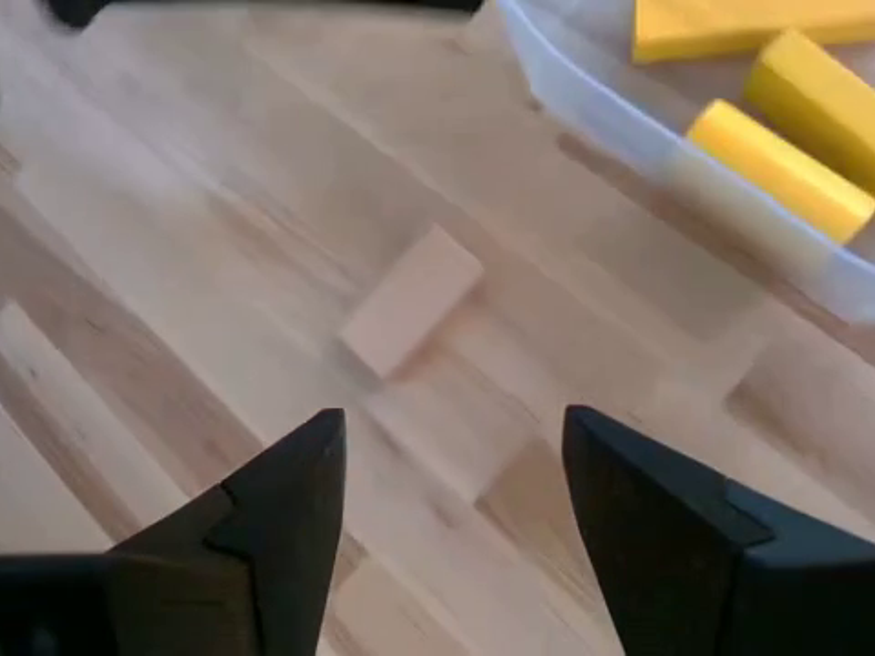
The span of the wood block located at 436,274 along its longest direction is 0.061 m.
The z-distance from the camera to the wood block located at 436,274 is 0.239 m.
The wood block located at 436,274 measures 0.030 m across.
